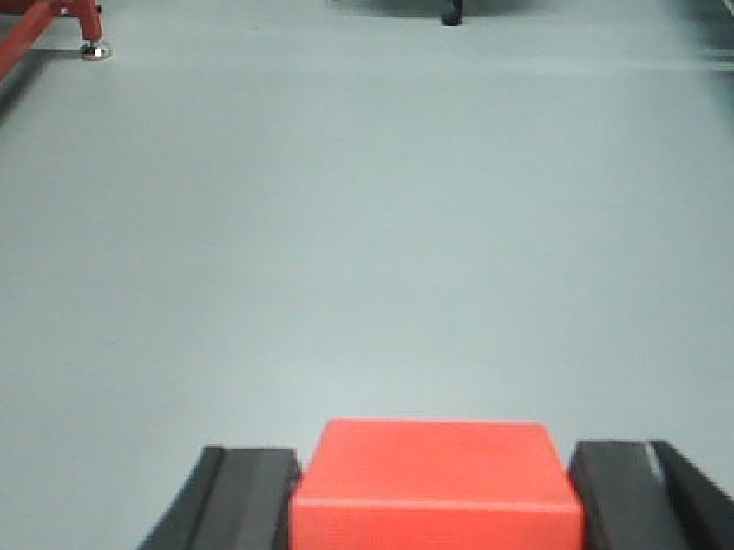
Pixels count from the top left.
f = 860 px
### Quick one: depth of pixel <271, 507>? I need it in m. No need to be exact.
0.1 m

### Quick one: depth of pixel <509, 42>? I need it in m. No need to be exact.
2.4 m

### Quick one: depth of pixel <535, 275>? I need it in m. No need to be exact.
1.7 m

